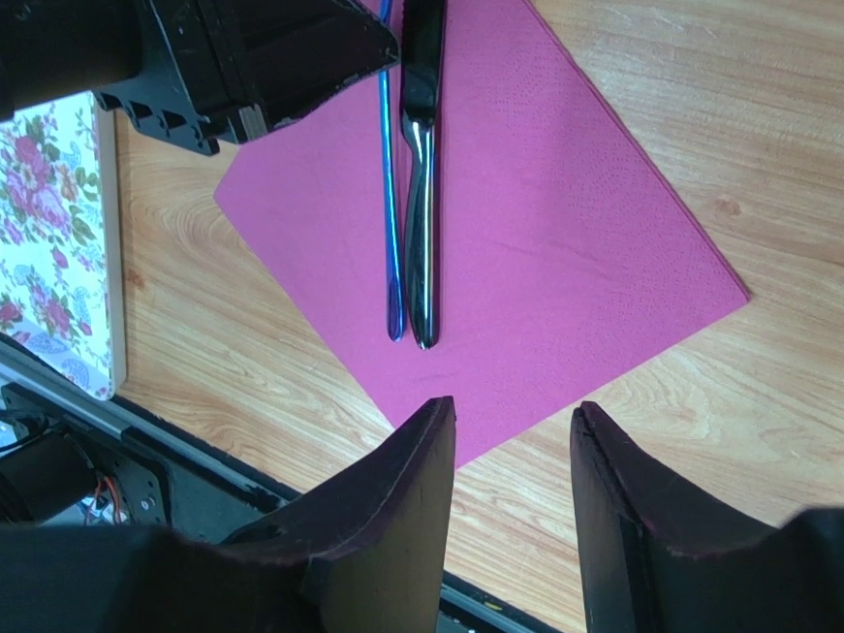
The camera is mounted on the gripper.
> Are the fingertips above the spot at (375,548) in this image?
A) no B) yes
B
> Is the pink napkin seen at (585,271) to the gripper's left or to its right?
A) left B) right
B
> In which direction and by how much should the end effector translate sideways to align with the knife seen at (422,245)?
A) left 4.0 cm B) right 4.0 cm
A
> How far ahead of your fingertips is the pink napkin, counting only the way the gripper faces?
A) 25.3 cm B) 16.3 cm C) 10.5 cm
C
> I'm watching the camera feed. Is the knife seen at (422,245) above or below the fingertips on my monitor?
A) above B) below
A
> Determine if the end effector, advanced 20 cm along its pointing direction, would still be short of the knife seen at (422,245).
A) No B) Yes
A
